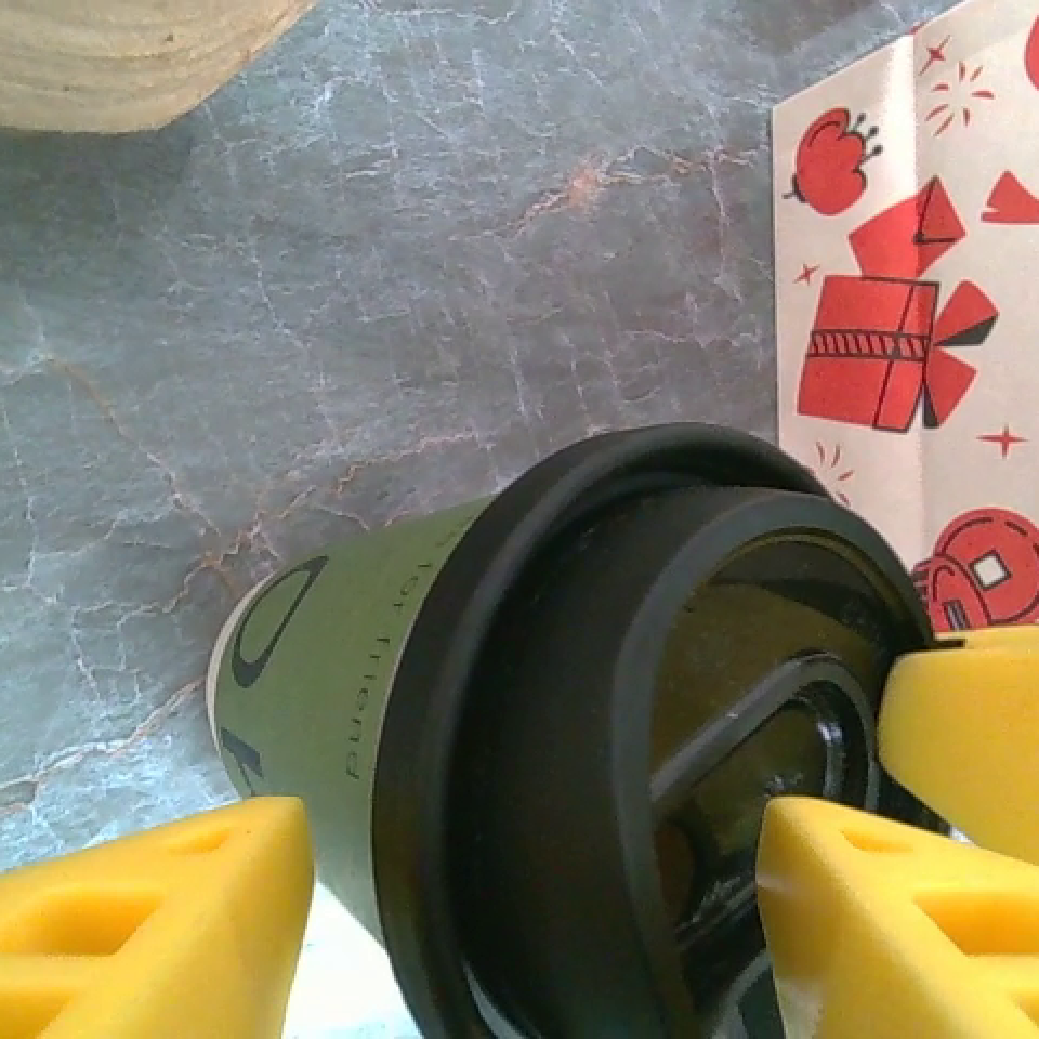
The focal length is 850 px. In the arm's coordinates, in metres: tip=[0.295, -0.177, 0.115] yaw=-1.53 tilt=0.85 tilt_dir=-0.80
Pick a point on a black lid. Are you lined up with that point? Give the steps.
Black lid: pixel (555, 717)
Spot straight below the gripper: (532, 836)
Gap right in the picture ≈ -0.006 m, ignoring height (the point only appears right of the landing spot because of the viewpoint)
Gap up in the picture ≈ 0.014 m
Picture right, in the arm's axes = (cos(yaw), sin(yaw)) = (cos(-1.53), sin(-1.53)) = (0.041, -0.999)
Picture up, in the arm's axes = (-sin(yaw), cos(yaw)) = (0.999, 0.041)
Move = gap right * picture right + gap up * picture up = -0.006 * (0.041, -0.999) + 0.014 * (0.999, 0.041) = (0.014, 0.007) m
Goal = tip + move = (0.295, -0.177) + (0.014, 0.007) = (0.309, -0.170) m
Length of the move = sqrt(0.014^2 + 0.007^2) = 0.016 m
Lined up (within 0.02 m)? 0.016 < 0.02, so yes
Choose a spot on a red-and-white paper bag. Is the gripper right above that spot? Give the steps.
Red-and-white paper bag: pixel (1020, 284)
Spot straight below the gripper: (532, 836)
Gap right in the picture ≈ 0.184 m
Gap up in the picture ≈ 0.107 m
Picture right, in the arm's axes = (cos(yaw), sin(yaw)) = (cos(-1.53), sin(-1.53)) = (0.041, -0.999)
Picture up, in the arm's axes = (-sin(yaw), cos(yaw)) = (0.999, 0.041)
Move = gap right * picture right + gap up * picture up = 0.184 * (0.041, -0.999) + 0.107 * (0.999, 0.041) = (0.114, -0.179) m
Goal = tip + move = (0.295, -0.177) + (0.114, -0.179) = (0.409, -0.356) m
Length of the move = sqrt(0.114^2 + (-0.179)^2) = 0.212 m
Lined up (within 0.02 m)? 0.212 >= 0.02, so no
